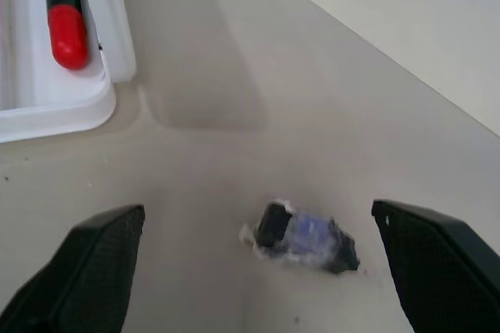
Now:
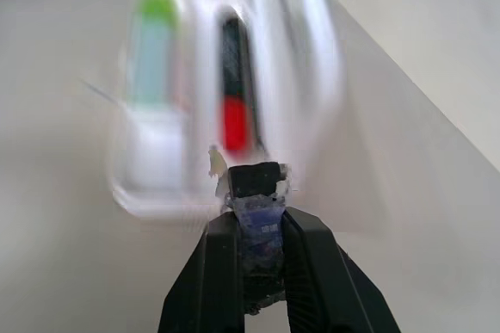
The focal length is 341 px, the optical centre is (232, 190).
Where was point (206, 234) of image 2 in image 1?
on the gripper
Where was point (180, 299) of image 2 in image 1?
on the gripper
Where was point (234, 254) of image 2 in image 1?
on the gripper
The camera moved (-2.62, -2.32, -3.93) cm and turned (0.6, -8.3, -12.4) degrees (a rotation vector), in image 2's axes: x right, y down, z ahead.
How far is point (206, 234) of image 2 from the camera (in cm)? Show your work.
Same point in image 1: it moves with the camera, so can't triangulate
Depth ~ 7.6 cm
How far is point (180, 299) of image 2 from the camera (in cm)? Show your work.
Same point in image 1: it moves with the camera, so can't triangulate
Depth ~ 6.4 cm
